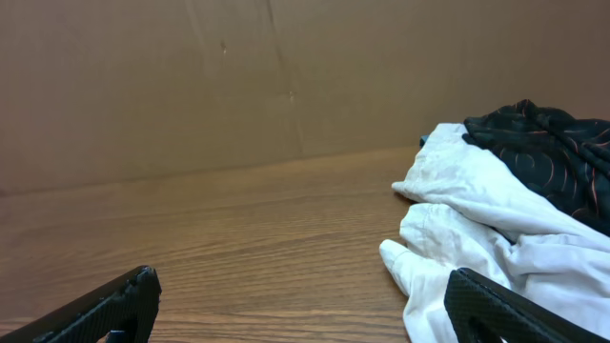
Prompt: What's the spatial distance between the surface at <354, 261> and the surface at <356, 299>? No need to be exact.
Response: roughly 5 cm

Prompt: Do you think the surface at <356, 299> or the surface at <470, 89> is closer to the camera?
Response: the surface at <356, 299>

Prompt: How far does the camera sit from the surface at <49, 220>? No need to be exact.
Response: roughly 61 cm

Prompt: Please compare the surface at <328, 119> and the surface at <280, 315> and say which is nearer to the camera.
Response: the surface at <280, 315>

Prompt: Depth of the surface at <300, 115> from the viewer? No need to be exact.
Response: roughly 60 cm

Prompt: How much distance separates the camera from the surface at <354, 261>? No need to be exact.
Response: roughly 36 cm

